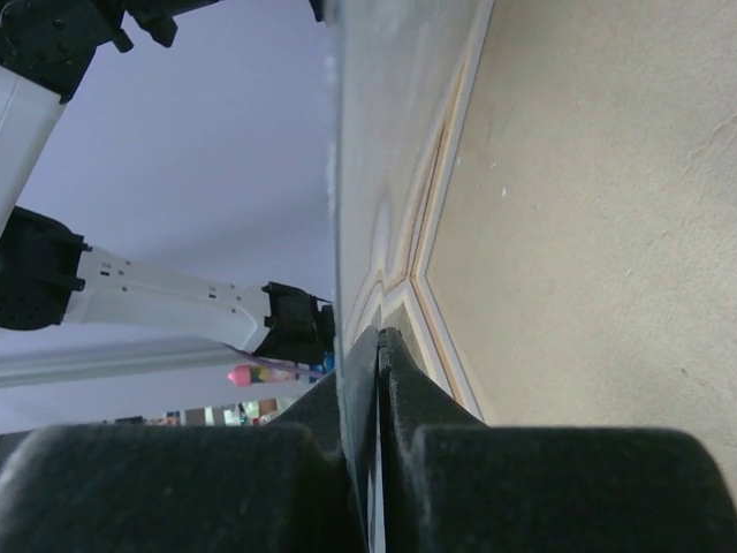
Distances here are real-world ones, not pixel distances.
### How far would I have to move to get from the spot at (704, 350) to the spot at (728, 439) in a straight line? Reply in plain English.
Best guess: 3.0 cm.

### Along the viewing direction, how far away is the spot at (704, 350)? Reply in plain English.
17.0 cm.

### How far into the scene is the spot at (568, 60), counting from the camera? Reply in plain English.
Estimated at 23.0 cm.

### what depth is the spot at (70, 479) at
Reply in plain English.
It's about 3.2 cm away.

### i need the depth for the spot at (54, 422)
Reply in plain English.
Somewhere near 110.1 cm.

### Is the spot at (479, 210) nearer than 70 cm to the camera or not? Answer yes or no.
Yes

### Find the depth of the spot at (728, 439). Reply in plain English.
It's about 16.3 cm away.

